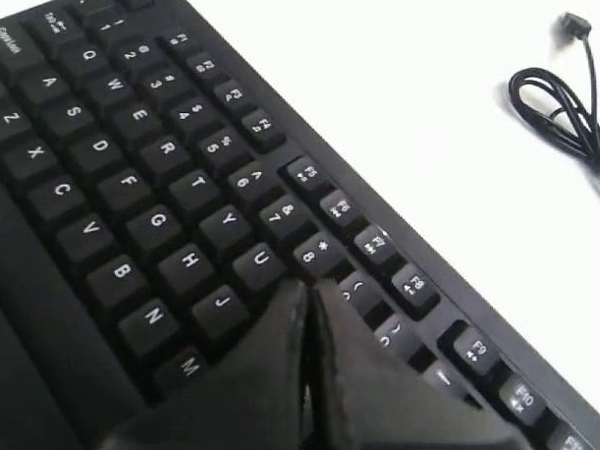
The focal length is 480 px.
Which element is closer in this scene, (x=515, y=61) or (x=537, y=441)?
(x=537, y=441)

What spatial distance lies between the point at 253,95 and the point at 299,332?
137mm

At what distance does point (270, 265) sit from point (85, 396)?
66 millimetres

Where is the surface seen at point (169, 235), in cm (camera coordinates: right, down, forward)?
(-4.5, 0.3, 16.6)

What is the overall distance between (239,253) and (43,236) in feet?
0.21

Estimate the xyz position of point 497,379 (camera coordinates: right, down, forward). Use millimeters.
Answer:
(63, 50, 159)

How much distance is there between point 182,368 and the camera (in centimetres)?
14.7

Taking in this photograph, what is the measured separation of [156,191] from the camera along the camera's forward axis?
6.91 inches

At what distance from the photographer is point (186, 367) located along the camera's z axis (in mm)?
148

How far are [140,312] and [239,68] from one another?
114 mm

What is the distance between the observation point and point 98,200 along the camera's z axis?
169 millimetres

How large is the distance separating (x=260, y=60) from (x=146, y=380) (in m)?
0.17

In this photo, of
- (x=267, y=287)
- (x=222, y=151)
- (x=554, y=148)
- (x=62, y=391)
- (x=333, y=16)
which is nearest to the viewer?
(x=62, y=391)

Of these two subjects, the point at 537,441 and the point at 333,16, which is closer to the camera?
the point at 537,441

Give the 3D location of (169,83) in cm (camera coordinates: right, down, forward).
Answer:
(-5.4, -5.8, 19.8)

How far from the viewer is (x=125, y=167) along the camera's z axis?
0.18m

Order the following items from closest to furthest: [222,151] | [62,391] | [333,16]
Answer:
[62,391] → [222,151] → [333,16]

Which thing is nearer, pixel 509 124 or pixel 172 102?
pixel 172 102

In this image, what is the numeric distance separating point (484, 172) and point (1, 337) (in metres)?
0.21

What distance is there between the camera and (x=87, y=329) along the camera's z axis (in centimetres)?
14.9

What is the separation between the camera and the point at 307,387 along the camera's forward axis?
0.11 meters

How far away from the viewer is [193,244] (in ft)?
0.55

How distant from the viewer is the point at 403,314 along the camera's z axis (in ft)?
0.55
